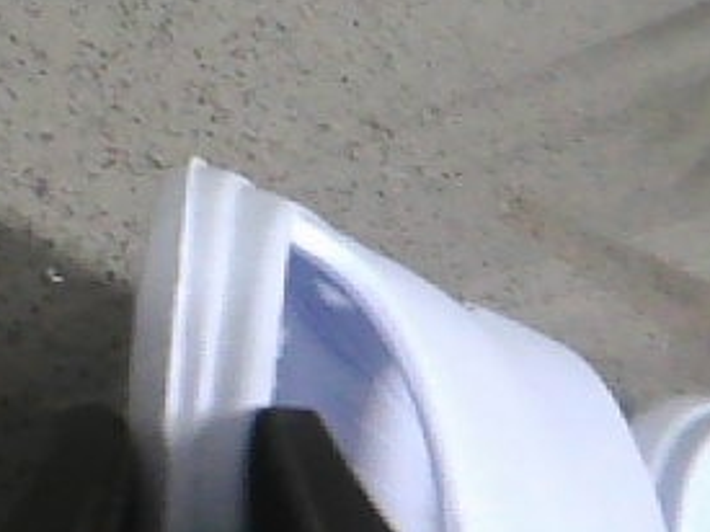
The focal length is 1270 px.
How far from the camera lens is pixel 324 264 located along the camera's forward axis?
16.2 cm

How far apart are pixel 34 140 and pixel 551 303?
9.42 inches

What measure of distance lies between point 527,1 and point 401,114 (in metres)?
0.149

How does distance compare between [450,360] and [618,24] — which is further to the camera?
[618,24]

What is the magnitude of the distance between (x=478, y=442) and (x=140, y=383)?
61 millimetres

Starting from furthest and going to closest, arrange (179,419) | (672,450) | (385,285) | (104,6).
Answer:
(672,450) → (104,6) → (385,285) → (179,419)

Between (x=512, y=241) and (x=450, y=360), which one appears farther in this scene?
(x=512, y=241)

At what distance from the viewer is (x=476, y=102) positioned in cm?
44.9

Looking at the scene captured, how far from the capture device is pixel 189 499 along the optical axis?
112 millimetres

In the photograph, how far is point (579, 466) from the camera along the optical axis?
199 mm

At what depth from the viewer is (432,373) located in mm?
166

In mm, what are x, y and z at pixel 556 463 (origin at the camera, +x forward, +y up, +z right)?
(193, -28, 28)

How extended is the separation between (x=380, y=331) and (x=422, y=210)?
226 millimetres

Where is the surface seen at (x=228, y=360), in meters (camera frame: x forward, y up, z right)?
(0.126, -0.009, -0.012)

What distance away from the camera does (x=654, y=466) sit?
0.304 meters

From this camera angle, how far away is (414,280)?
176 mm

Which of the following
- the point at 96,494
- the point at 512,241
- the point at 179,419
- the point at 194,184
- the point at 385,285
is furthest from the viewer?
the point at 512,241

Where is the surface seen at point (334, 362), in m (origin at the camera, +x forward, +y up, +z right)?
(0.173, -0.013, -0.003)

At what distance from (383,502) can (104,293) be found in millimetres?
107

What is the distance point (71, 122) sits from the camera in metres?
0.266

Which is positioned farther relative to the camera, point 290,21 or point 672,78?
point 672,78

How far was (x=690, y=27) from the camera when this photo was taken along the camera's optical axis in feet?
2.342

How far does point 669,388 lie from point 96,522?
1.482ft
